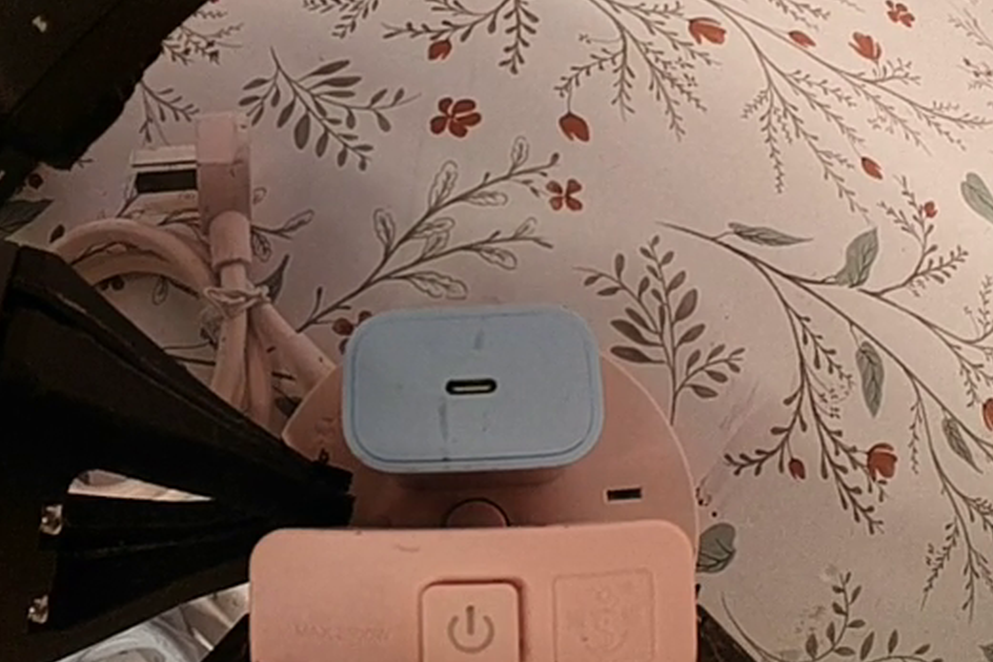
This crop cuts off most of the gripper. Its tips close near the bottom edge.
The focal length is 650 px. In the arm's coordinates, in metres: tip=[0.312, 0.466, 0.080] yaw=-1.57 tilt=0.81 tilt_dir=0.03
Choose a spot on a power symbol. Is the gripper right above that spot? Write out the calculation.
Power symbol: at (475, 640)
Going straight down, the gripper lands at: (476, 645)
Error right in the picture ≈ 0.001 m
Error up in the picture ≈ 0.004 m
Picture right, in the arm's axes = (cos(yaw), sin(yaw)) = (cos(-1.57), sin(-1.57)) = (0.001, -1.000)
Picture up, in the arm's axes = (-sin(yaw), cos(yaw)) = (1.000, 0.001)
Move = error right × picture right + error up × picture up = 0.001 × (0.001, -1.000) + 0.004 × (1.000, 0.001) = (0.004, -0.001) m
Target = tip + move = (0.312, 0.466) + (0.004, -0.001) = (0.316, 0.465) m
Length of the move = √(0.004² + (-0.001)²) = 0.004 m
Lined up (within 0.02 m)? 0.004 < 0.02, so yes
